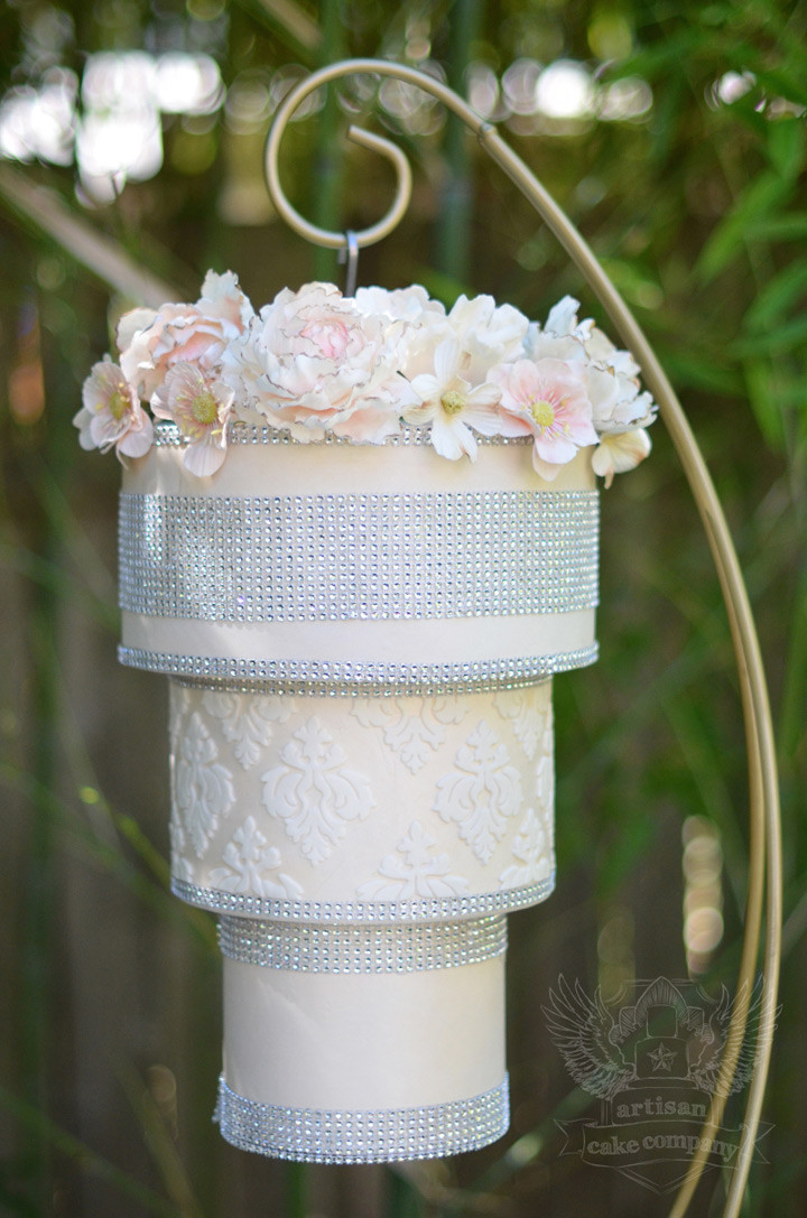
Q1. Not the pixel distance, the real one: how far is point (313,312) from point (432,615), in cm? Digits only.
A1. 16.8

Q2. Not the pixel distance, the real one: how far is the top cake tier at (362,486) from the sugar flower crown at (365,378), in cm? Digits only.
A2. 5.9

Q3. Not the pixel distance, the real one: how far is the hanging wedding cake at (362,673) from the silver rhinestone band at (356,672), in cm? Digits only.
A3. 0.3

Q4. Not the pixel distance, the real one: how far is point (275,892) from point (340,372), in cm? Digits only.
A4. 28.7

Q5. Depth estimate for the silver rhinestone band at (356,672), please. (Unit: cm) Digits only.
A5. 101.0

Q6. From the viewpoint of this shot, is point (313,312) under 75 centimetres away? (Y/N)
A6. N

